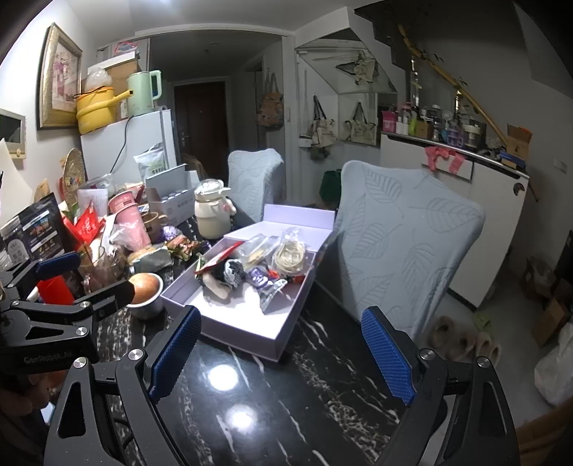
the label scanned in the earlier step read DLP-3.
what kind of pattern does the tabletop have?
it's dark with pale, marble-like streaks and speckles.
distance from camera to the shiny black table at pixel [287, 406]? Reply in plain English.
Close to 8.9 inches.
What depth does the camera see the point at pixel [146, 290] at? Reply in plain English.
13.0 inches, roughly.
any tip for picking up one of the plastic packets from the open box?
pinch it gently by an edge
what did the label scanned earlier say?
the label read DLP-3.
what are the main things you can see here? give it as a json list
["open lilac box with packets in it", "glossy black table", "covered chairs", "yellow kettle", "green jug", "framed picture", "hanging bags", "counter with bottles and jars", "slippers", "black gripper"]
